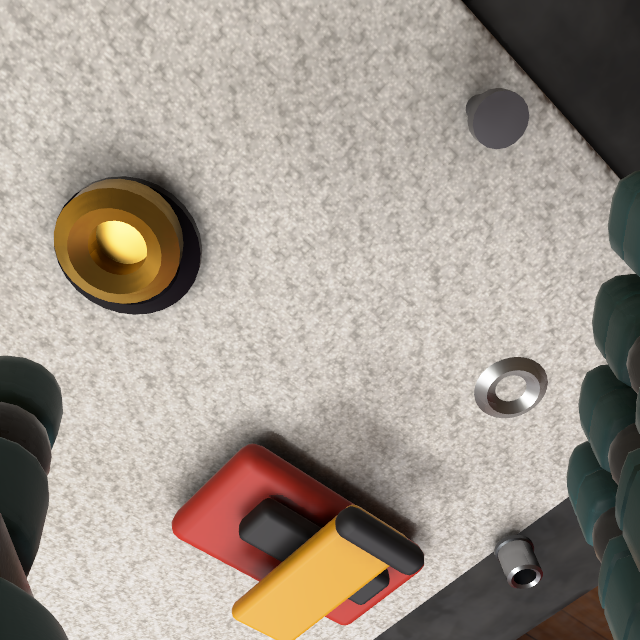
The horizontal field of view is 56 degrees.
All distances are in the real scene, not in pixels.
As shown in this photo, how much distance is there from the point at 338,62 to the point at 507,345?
0.21 metres

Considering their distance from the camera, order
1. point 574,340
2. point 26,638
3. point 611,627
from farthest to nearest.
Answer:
point 574,340
point 611,627
point 26,638

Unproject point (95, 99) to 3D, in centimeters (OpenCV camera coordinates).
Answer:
(-11.9, -11.7, 32.1)

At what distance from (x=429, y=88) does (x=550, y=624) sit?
181.9 cm

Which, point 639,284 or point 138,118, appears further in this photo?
point 138,118

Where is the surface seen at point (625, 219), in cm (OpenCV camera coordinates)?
(7.4, -2.4, 14.5)

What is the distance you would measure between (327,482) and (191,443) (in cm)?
10.6

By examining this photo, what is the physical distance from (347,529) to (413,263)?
169 millimetres

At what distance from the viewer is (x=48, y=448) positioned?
0.15 metres

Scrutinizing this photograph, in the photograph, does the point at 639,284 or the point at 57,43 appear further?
the point at 57,43

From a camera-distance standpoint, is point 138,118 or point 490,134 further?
point 138,118

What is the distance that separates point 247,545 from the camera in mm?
440

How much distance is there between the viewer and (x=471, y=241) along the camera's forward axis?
370mm

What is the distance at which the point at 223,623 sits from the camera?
1.728 ft

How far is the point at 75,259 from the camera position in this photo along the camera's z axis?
0.33 meters

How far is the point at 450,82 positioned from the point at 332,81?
0.209 ft

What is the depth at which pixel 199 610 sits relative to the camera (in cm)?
51.7

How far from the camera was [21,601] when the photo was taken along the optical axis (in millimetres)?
97

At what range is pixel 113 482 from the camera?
445 millimetres

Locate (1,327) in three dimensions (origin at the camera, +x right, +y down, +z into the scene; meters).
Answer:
(-0.201, 0.005, 0.381)

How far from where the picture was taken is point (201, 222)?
1.166ft

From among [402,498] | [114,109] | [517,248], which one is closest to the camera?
[114,109]

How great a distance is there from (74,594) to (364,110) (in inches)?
17.50
